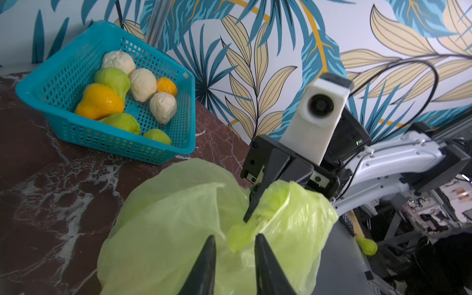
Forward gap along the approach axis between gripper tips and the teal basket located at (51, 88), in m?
Estimated 0.223m.

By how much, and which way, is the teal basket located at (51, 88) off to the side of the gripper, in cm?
It's 30.5cm to the left.

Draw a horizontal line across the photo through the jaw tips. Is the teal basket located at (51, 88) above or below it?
In the photo, the teal basket located at (51, 88) is above the jaw tips.

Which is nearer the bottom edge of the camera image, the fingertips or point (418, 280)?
Point (418, 280) is closer to the bottom edge than the fingertips.

